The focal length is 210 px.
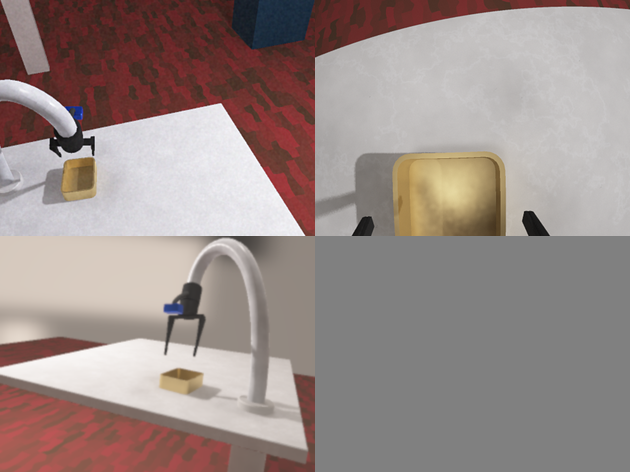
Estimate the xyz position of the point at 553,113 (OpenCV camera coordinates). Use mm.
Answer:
(88, -5, 222)

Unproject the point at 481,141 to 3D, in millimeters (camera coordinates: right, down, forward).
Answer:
(9, 24, 216)

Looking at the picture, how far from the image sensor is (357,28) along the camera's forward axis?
117.5 cm

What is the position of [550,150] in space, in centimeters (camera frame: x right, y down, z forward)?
(8.2, 3.4, 21.4)

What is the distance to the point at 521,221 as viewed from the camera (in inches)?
7.84

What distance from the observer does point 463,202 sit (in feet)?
0.658

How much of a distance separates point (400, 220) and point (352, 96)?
0.155 metres

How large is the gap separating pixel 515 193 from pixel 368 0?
156.9cm

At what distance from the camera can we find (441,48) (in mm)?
237

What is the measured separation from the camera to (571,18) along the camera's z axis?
248 millimetres

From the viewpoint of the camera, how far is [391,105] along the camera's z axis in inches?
8.81

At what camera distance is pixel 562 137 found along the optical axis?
21.6 centimetres

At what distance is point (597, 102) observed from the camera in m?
0.224

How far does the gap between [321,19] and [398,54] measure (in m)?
1.579

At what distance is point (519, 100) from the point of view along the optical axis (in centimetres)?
22.4
